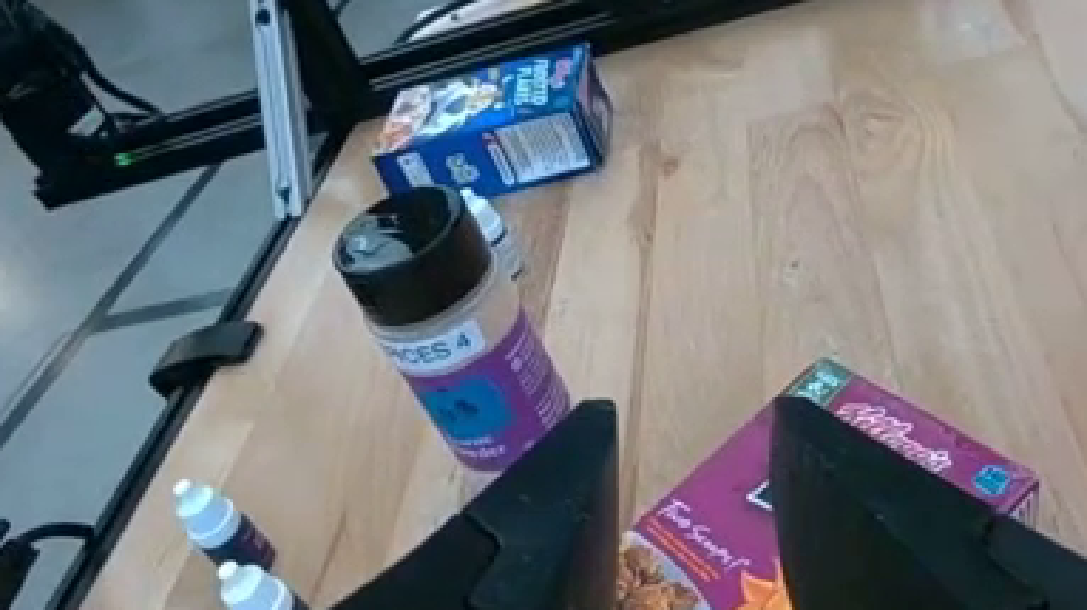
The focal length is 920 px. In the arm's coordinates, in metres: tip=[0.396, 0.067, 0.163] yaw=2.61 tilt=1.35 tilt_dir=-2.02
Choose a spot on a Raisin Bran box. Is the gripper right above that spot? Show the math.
Raisin Bran box: at (498, 129)
Spot straight below the gripper: below the picture
Error right in the picture: about -0.103 m
Error up in the picture: about 0.361 m
Picture right, in the arm's axes = (cos(yaw), sin(yaw)) = (cos(2.61), sin(2.61)) = (-0.862, 0.507)
Picture up, in the arm's axes = (-sin(yaw), cos(yaw)) = (-0.507, -0.862)
Move = error right * picture right + error up * picture up = -0.103 * (-0.862, 0.507) + 0.361 * (-0.507, -0.862) = (-0.094, -0.363) m
Goal = tip + move = (0.396, 0.067) + (-0.094, -0.363) = (0.302, -0.296) m
Distance to move = sqrt((-0.094)^2 + (-0.363)^2) = 0.375 m
Lined up (within 0.02 m)? 0.375 >= 0.02, so no
